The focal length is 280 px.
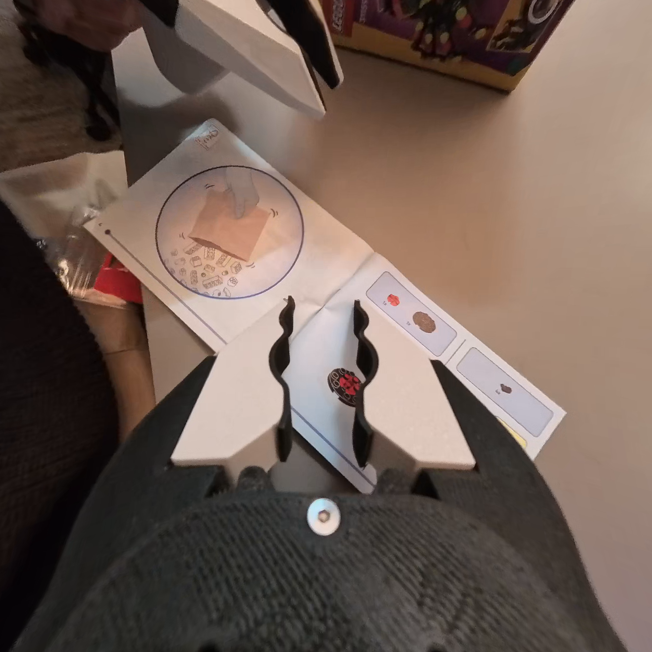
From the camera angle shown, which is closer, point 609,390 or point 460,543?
point 460,543

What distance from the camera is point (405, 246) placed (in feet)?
0.543

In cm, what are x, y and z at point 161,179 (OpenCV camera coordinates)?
(-9.9, -8.8, 16.6)

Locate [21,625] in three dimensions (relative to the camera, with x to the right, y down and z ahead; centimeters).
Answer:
(-14.9, 14.6, 13.4)

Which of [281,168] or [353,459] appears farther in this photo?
[281,168]

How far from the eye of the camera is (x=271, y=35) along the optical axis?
0.104 metres

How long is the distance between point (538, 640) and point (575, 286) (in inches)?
7.38

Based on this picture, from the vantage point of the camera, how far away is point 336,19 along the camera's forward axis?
0.569 feet

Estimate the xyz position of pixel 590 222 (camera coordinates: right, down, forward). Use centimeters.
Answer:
(16.5, -6.5, 17.3)

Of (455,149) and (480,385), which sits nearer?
(480,385)

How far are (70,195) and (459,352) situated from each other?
30.6 centimetres

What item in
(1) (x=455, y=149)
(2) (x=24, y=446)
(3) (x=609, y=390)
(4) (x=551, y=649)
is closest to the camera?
(4) (x=551, y=649)

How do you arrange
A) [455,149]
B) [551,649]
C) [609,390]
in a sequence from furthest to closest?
1. [455,149]
2. [609,390]
3. [551,649]

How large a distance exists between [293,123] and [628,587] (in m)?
0.314

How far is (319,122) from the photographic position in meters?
0.178

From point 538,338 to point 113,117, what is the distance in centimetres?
115.4

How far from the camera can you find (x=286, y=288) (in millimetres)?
158

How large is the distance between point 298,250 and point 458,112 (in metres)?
0.144

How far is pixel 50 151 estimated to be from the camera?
3.041 feet

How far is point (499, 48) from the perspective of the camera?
165mm

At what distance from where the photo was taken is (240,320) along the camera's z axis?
0.153 meters

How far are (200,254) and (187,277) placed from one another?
1.5cm

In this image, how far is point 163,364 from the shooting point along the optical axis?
14.7cm
